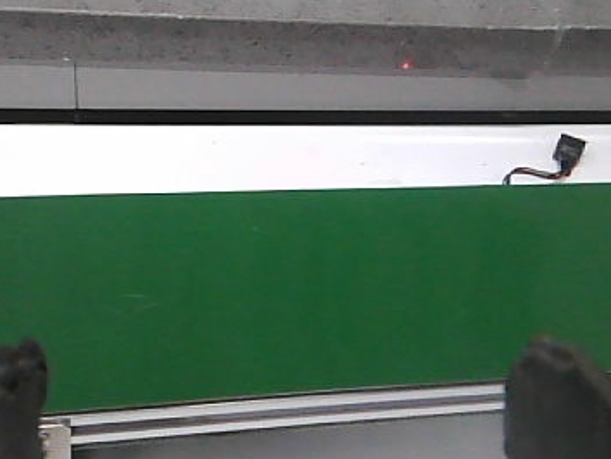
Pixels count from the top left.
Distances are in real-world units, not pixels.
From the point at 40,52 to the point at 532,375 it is 0.56 meters.
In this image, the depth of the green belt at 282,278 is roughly 0.45 meters.
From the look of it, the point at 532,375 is 0.11 meters from the camera.
